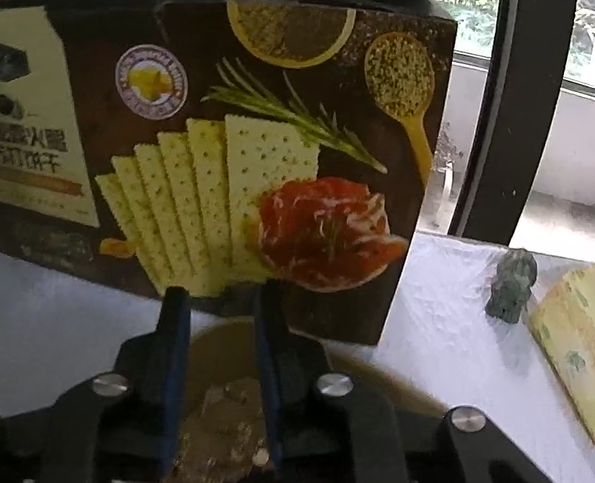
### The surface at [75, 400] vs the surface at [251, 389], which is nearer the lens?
surface at [75, 400]

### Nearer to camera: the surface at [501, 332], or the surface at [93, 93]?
surface at [93, 93]

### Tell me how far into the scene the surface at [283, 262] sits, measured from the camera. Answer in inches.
10.1

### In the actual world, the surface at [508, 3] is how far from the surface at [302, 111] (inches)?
12.5

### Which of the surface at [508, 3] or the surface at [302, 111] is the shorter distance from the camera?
surface at [302, 111]

